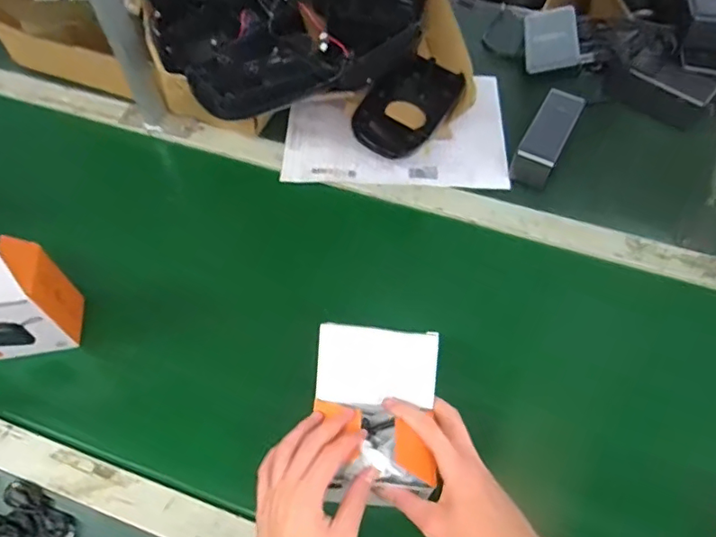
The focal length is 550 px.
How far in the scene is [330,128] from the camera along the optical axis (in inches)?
30.16

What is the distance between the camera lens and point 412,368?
1.477 ft

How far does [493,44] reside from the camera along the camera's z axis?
86.0 cm

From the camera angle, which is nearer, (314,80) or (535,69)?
(314,80)

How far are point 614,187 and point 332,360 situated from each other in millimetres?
476

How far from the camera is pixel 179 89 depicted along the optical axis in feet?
2.06

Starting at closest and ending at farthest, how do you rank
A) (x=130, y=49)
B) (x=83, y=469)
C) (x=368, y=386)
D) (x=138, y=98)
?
(x=368, y=386), (x=83, y=469), (x=130, y=49), (x=138, y=98)

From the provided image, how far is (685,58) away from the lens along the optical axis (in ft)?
2.48

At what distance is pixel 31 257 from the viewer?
0.52 metres

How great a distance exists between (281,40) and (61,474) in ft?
1.70

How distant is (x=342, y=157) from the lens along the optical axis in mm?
740

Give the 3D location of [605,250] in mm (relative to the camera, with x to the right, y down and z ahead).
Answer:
(300, -21, 668)

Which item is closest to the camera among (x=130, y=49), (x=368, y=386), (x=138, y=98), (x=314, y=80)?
(x=368, y=386)

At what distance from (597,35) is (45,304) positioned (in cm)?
77.6

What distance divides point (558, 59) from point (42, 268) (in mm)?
708

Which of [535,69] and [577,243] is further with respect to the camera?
[535,69]

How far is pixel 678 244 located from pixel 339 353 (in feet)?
1.49

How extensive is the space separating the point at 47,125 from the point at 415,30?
1.793ft

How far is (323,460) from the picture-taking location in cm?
39.8

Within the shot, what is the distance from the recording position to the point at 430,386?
0.45m

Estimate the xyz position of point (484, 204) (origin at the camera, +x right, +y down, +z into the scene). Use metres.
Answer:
(0.162, -0.081, 0.703)

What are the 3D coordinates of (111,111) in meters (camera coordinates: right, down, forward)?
(-0.357, -0.228, 0.798)

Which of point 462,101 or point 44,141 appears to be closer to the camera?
point 462,101
